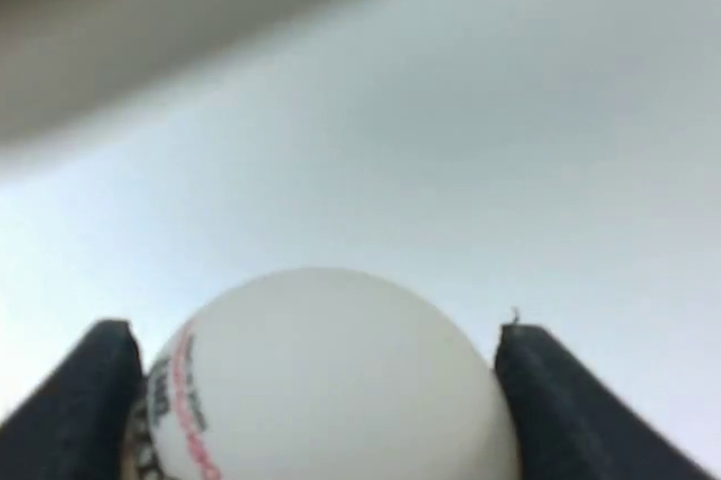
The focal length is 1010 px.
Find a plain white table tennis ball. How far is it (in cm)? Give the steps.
Pixel: (319, 424)
Edges: (138, 403), (506, 403)
Size in the image = 506 - 138 = 368 px
Real size ≈ 3.6 cm
Distance from the camera = focal length * real size / size in the image = 1010 * 3.6 / 368 = 9.9 cm
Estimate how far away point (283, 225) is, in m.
0.213
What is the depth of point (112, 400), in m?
0.099
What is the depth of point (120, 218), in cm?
21.6
